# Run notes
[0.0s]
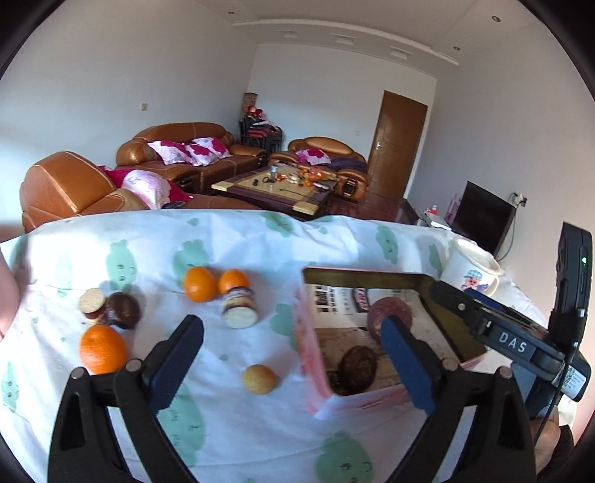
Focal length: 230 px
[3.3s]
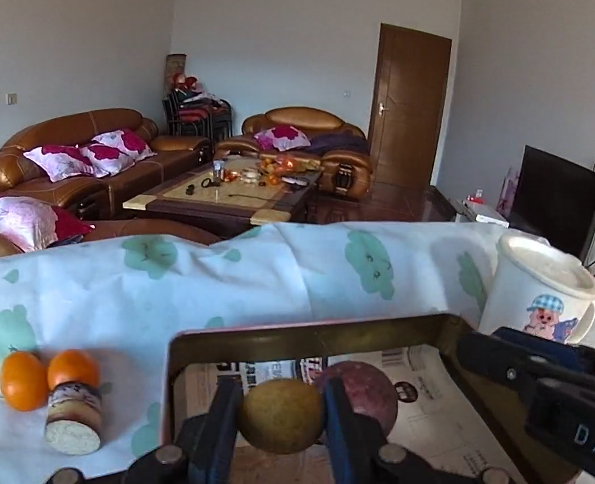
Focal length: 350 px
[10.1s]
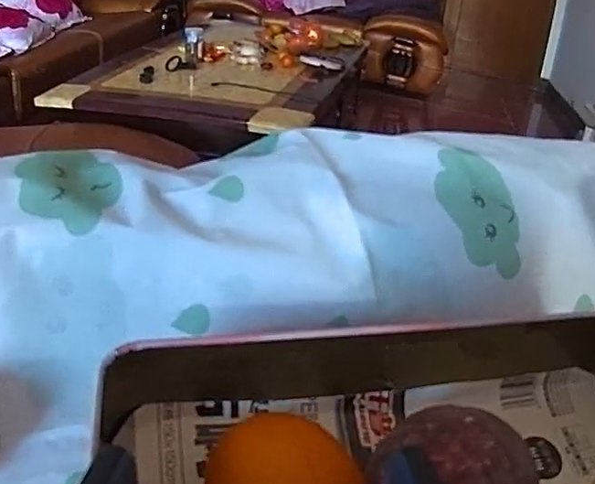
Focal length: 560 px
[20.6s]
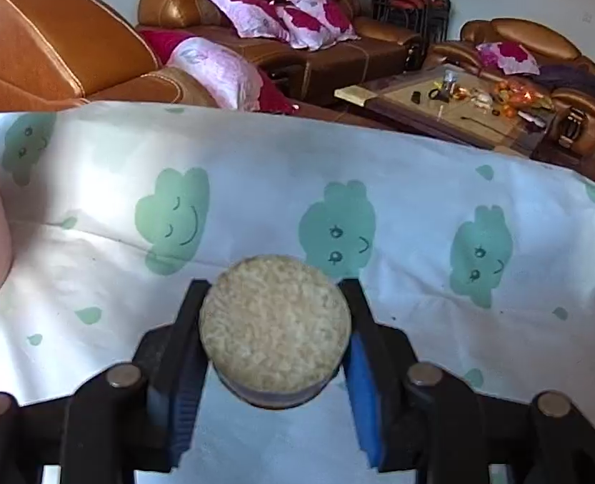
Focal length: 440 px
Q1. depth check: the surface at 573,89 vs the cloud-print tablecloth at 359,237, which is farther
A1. I'd go with the surface at 573,89.

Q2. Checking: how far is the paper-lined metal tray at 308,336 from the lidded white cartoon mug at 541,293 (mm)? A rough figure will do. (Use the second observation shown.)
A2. The distance is about 171 millimeters.

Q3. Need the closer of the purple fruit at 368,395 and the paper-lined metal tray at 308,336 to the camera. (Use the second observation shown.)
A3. I'd say the purple fruit.

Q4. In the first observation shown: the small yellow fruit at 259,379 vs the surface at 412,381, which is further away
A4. The farther one is the small yellow fruit at 259,379.

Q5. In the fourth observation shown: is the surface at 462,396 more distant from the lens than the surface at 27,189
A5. no

